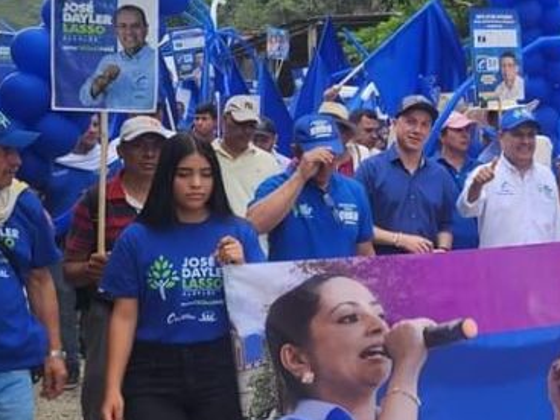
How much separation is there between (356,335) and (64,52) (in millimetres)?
2292

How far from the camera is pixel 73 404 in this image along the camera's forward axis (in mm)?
7362

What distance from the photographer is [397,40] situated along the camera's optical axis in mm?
9644

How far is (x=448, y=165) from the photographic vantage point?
586cm

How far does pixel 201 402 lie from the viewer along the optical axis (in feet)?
12.0

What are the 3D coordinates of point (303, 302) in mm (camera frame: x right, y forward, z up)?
(86, 3629, -315)

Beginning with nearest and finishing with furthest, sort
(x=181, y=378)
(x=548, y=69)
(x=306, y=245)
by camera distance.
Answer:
1. (x=181, y=378)
2. (x=306, y=245)
3. (x=548, y=69)

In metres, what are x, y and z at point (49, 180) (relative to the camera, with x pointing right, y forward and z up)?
(-1.39, 6.84, 0.19)

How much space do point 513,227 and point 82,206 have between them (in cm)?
217

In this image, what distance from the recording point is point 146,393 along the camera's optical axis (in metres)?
3.62

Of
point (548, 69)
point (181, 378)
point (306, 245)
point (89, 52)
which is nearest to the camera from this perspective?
point (181, 378)

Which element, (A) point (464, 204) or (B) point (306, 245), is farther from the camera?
(A) point (464, 204)

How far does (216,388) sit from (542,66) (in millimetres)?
6966

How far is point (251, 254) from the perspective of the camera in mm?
3727

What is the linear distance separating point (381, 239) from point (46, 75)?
8.23 feet

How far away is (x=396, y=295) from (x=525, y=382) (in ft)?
2.11

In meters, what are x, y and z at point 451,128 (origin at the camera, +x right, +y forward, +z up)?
(0.97, 5.91, 0.47)

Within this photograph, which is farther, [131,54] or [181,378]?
[131,54]

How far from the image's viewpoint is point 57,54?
5.15 m

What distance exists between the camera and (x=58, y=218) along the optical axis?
21.5ft

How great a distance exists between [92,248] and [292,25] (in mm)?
24435

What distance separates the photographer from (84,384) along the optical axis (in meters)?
5.06

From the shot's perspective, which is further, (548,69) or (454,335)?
(548,69)
